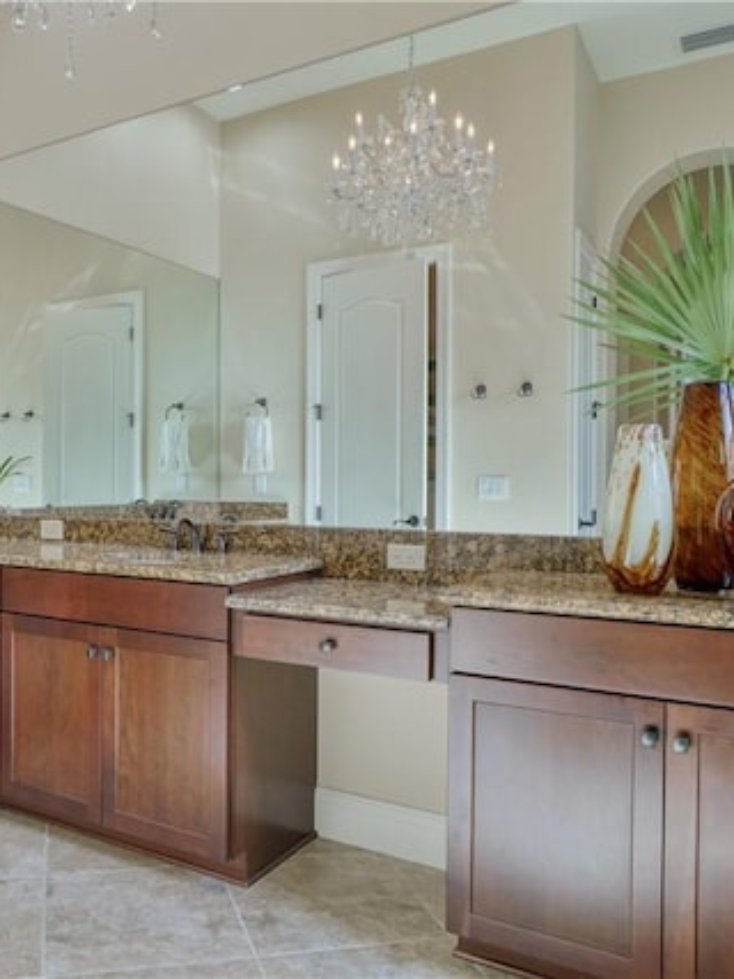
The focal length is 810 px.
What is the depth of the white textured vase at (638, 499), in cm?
177.4
